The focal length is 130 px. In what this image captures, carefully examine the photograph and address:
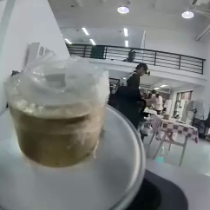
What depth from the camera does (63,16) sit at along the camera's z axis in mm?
6673

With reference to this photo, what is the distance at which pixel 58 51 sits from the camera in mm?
3861

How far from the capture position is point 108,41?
7.478m

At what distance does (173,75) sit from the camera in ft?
20.678

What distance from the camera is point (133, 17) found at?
21.417 feet

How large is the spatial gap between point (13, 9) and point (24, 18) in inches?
9.60

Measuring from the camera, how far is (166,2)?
535.8 cm

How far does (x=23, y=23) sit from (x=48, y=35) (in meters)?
2.047

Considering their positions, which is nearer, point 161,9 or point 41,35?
point 41,35

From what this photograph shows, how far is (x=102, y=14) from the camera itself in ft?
21.789

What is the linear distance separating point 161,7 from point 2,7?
712.6 cm

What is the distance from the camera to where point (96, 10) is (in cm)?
658.7

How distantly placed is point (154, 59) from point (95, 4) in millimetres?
4565

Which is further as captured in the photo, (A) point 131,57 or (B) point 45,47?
(A) point 131,57

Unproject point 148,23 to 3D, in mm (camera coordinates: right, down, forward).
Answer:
(2558, -4152, 6403)

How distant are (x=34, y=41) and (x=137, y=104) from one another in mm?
2838

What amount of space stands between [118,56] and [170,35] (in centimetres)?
296.6

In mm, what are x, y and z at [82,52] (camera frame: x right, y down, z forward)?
(-1177, -3048, 7183)

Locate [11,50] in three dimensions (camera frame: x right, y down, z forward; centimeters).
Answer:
(-120.4, -72.1, 133.4)

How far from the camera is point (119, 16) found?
21.778 ft
